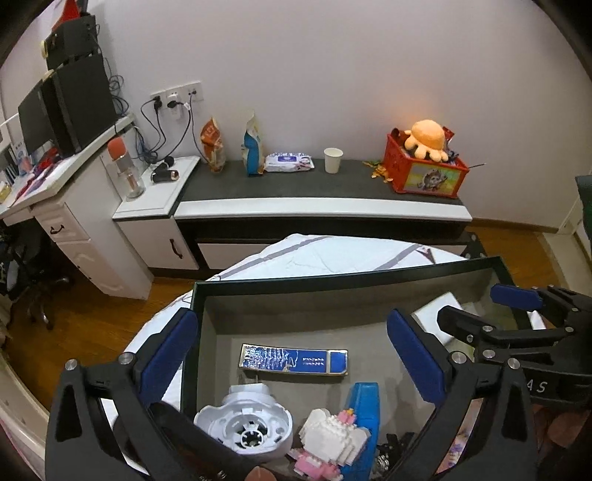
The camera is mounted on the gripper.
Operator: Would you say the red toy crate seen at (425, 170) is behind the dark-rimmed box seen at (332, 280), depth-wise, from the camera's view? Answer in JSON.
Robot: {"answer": true}
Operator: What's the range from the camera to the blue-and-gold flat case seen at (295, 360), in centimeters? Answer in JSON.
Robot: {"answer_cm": 14.9}
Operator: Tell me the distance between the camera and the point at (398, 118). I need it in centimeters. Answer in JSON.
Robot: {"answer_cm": 79.4}
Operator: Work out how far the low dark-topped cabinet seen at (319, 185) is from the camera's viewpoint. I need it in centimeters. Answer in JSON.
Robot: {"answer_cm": 82.9}
